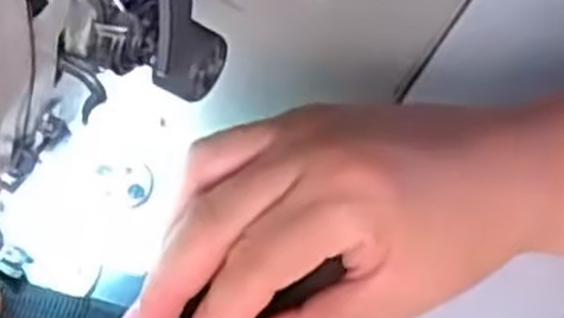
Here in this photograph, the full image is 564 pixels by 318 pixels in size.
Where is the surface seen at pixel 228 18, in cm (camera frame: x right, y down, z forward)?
(-2.3, -6.0, 40.5)

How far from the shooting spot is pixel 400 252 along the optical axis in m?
0.302

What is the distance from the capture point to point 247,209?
300 millimetres

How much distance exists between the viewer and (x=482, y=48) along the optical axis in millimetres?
408

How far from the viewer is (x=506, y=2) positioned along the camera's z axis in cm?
42.0

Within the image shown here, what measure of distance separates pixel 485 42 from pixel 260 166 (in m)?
0.147

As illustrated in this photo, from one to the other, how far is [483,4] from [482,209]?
0.140m

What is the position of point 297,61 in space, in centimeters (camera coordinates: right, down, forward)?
(0.6, -4.1, 39.9)

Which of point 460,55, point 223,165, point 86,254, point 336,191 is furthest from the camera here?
point 460,55

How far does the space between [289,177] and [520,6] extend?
0.570ft

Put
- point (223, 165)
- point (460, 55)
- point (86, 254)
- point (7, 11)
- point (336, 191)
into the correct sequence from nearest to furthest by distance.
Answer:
1. point (7, 11)
2. point (336, 191)
3. point (223, 165)
4. point (86, 254)
5. point (460, 55)

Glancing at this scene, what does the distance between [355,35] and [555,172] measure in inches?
4.91

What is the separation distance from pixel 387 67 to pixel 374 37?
0.016m

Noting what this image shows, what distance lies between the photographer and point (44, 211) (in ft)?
1.223

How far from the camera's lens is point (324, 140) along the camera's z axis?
0.301 meters

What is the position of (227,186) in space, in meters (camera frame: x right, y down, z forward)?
(-0.018, 0.009, 0.310)

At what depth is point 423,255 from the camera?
0.306 metres

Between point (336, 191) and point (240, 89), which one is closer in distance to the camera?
point (336, 191)

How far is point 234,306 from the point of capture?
0.302 meters

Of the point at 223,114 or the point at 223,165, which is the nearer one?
the point at 223,165

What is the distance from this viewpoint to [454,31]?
413 millimetres

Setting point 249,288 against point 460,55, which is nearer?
point 249,288

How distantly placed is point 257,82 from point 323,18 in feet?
0.157
